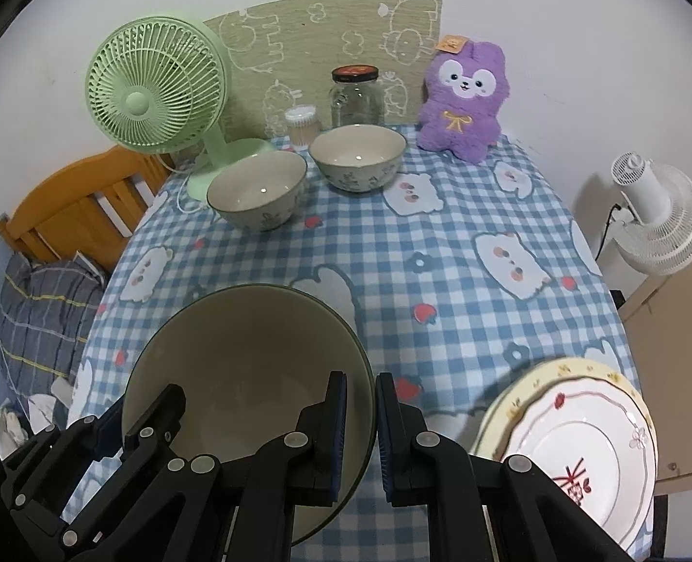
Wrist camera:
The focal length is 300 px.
**Which has more distance from the camera: pixel <358, 304> or pixel <461, 208>?**
pixel <461, 208>

**Which one is more in the foreground, pixel <366, 192> or pixel <490, 222>?**
pixel <490, 222>

**Which has the larger depth value, pixel <412, 498> or pixel <136, 312>?**
pixel <136, 312>

**How far does the camera sit from pixel <584, 263> in centimeters?**
30.3 centimetres

**How far is it from pixel <412, 498> over to pixel <461, 208> in centimeters?**
37.1 centimetres

**what's the real distance pixel <490, 222> to pixel <366, 192>
[centimeters]**
17.6 centimetres

